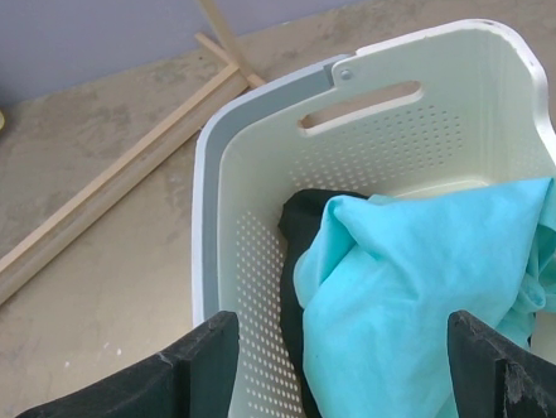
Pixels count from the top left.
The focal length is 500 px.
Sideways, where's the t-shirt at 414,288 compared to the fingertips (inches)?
1.8 in to the right

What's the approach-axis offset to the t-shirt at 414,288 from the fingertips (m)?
About 0.110 m

